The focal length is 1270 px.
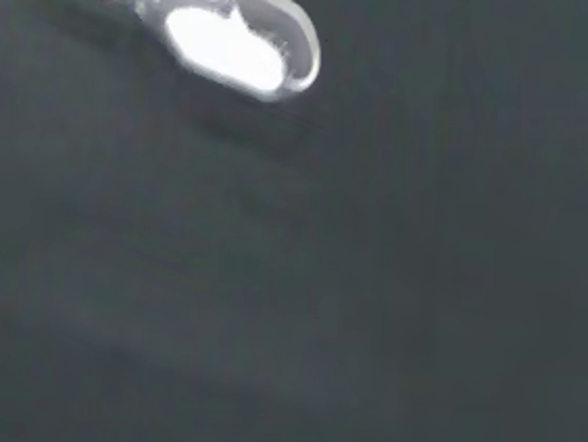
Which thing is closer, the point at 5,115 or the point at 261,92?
the point at 5,115

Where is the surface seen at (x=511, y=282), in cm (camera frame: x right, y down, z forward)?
(8.3, 2.4, 49.5)

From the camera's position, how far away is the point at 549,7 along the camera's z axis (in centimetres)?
56.1

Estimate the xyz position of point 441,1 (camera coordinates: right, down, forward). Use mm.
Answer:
(60, -90, 528)

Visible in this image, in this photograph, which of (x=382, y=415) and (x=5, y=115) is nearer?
(x=5, y=115)

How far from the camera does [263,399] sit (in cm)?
42.0

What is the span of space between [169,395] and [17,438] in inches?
2.08

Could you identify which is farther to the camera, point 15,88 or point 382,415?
point 382,415

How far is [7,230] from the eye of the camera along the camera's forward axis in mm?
392

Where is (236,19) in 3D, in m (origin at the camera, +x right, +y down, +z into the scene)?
(-0.020, -0.072, 0.450)

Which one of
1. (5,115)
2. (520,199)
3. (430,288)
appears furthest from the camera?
(520,199)

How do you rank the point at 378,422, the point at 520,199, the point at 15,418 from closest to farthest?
the point at 15,418, the point at 378,422, the point at 520,199

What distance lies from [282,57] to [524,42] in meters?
0.131

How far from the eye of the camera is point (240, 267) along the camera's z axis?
0.433 m

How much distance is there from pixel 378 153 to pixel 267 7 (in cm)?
7.2

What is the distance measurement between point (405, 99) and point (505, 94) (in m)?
0.052

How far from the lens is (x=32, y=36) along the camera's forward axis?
420 millimetres

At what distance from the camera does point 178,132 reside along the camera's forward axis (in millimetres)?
438

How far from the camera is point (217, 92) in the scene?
1.485 feet

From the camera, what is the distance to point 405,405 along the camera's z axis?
44.9 centimetres

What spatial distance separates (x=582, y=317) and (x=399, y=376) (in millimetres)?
96

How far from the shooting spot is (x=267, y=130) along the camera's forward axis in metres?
0.458

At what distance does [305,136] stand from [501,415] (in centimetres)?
12.4
